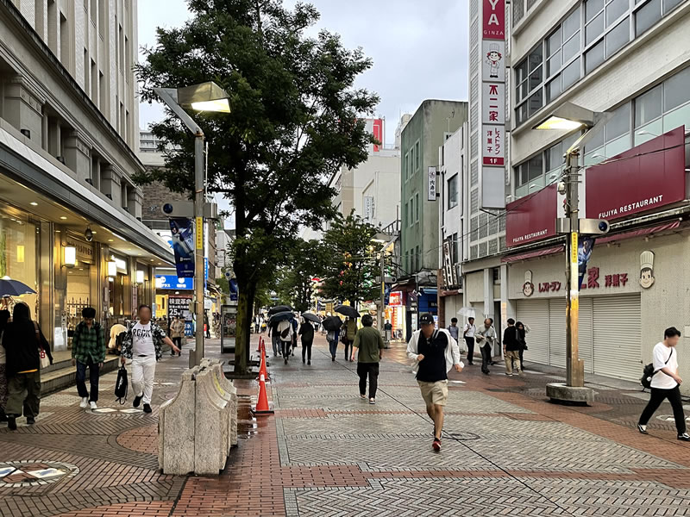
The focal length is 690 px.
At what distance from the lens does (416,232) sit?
43.8 meters

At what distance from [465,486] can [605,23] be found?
645 inches

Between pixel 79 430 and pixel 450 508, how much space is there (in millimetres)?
6095

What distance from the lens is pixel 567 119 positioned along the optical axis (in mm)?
12781

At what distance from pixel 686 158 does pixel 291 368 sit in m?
13.3

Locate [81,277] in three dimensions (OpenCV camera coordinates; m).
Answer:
(-8.76, 0.65, 22.80)

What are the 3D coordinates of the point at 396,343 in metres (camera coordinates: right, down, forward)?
(3.12, 5.17, 41.72)

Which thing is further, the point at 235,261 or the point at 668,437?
the point at 235,261

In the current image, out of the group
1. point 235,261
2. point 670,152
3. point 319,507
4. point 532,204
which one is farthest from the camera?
point 532,204

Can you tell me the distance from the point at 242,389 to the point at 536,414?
690cm

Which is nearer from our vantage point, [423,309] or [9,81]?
[9,81]

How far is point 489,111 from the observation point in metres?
24.8

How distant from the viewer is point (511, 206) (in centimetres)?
2542

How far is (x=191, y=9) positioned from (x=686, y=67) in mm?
13318

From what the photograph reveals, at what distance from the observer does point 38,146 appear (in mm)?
16031

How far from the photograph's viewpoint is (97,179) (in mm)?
25109

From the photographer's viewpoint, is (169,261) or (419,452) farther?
(169,261)

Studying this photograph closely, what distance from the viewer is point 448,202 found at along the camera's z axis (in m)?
36.4

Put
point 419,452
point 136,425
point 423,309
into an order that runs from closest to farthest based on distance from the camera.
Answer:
point 419,452 → point 136,425 → point 423,309

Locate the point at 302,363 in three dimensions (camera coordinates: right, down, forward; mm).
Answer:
(-1549, 3803, 24891)

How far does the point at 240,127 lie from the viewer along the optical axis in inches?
704

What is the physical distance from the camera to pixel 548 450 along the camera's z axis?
354 inches

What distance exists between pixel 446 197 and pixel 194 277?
2748 cm
